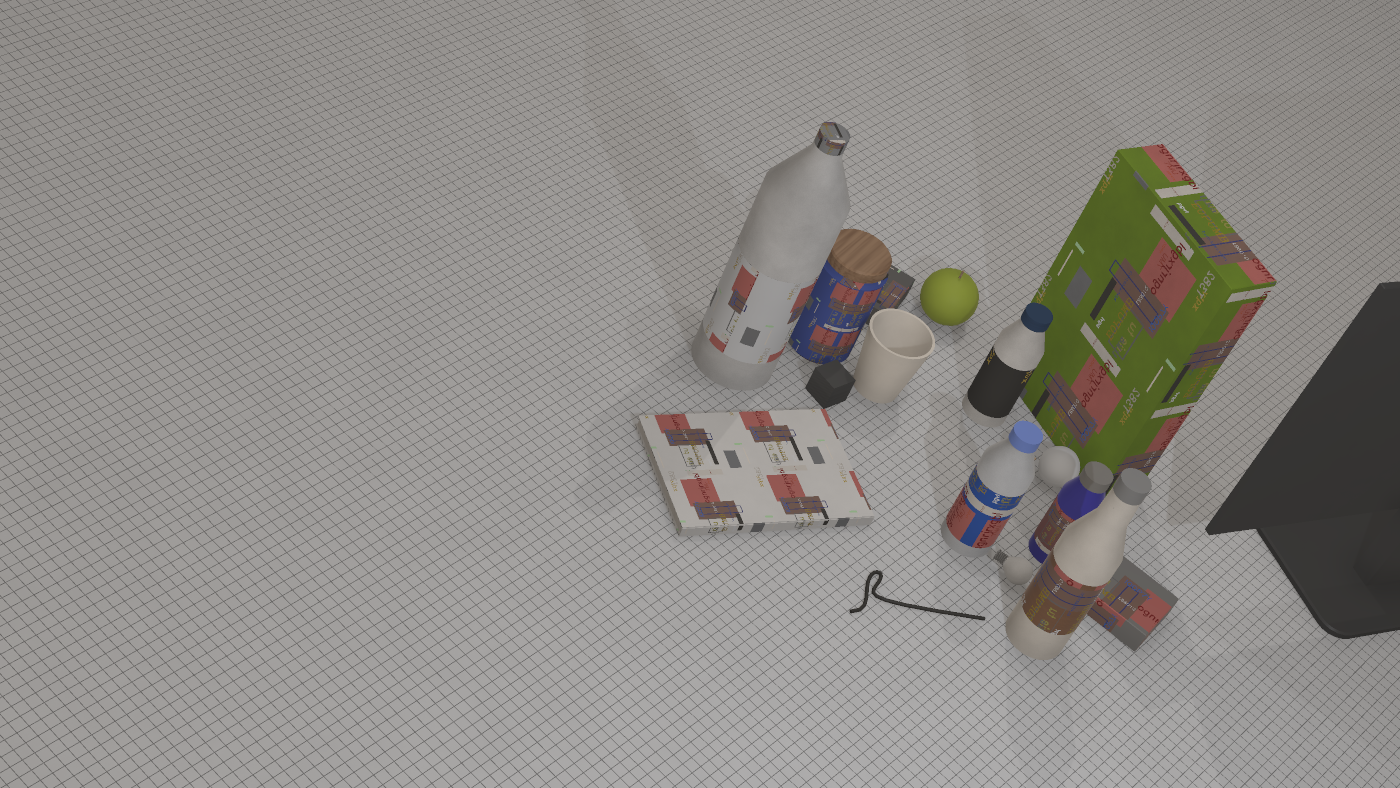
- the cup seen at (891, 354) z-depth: 234 centimetres
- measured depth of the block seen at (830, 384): 235 centimetres
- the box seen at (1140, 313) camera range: 230 centimetres
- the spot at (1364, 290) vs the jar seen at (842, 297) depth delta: 47 centimetres
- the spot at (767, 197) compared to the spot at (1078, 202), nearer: The spot at (767, 197)
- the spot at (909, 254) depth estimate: 259 centimetres
